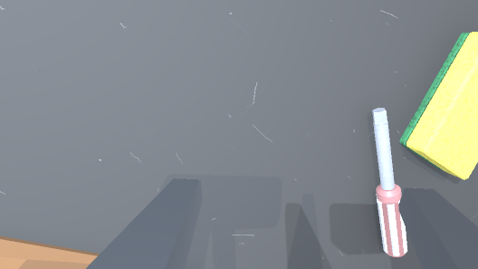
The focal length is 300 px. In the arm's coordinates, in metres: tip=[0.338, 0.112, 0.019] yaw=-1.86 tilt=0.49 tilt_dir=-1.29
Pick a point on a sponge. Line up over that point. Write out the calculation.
Sponge: pixel (465, 103)
Going straight down, the gripper lands at: (217, 115)
Error right in the picture: about 0.185 m
Error up in the picture: about 0.002 m
Picture right, in the arm's axes = (cos(yaw), sin(yaw)) = (cos(-1.86), sin(-1.86)) = (-0.285, -0.958)
Picture up, in the arm's axes = (-sin(yaw), cos(yaw)) = (0.958, -0.285)
Move = error right * picture right + error up * picture up = 0.185 * (-0.285, -0.958) + 0.002 * (0.958, -0.285) = (-0.051, -0.178) m
New position = tip + move = (0.338, 0.112) + (-0.051, -0.178) = (0.287, -0.066) m
Length of the move = sqrt((-0.051)^2 + (-0.178)^2) = 0.185 m
Lined up before moving (within 0.02 m)? 0.185 >= 0.02, so no
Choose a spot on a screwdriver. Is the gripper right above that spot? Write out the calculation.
Screwdriver: pixel (387, 191)
Going straight down, the gripper lands at: (217, 115)
Error right in the picture: about 0.132 m
Error up in the picture: about -0.067 m
Picture right, in the arm's axes = (cos(yaw), sin(yaw)) = (cos(-1.86), sin(-1.86)) = (-0.285, -0.958)
Picture up, in the arm's axes = (-sin(yaw), cos(yaw)) = (0.958, -0.285)
Move = error right * picture right + error up * picture up = 0.132 * (-0.285, -0.958) + (-0.067) * (0.958, -0.285) = (-0.102, -0.107) m
New position = tip + move = (0.338, 0.112) + (-0.102, -0.107) = (0.236, 0.005) m
Length of the move = sqrt((-0.102)^2 + (-0.107)^2) = 0.148 m
Lined up (within 0.02 m)? 0.148 >= 0.02, so no
